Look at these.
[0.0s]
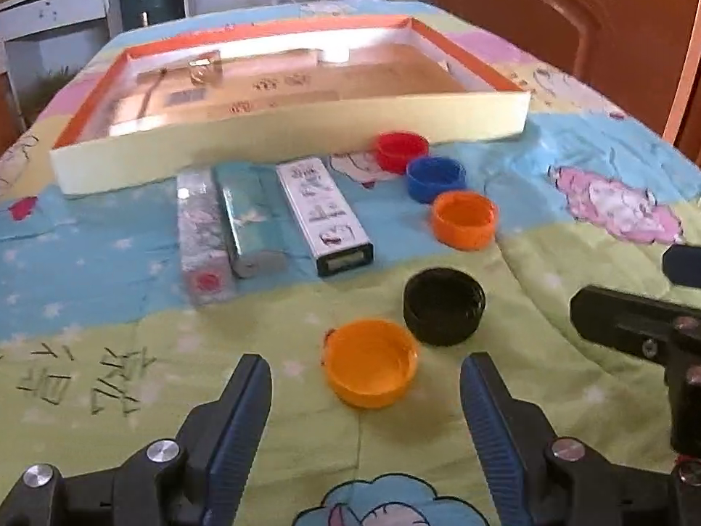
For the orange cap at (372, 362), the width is 3.1 centimetres.
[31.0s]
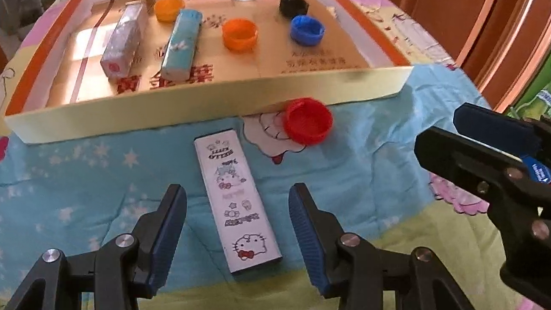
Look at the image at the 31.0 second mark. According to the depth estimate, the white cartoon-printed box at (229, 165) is 13.7 centimetres from the camera.
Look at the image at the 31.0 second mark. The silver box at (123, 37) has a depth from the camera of 18.7 centimetres.
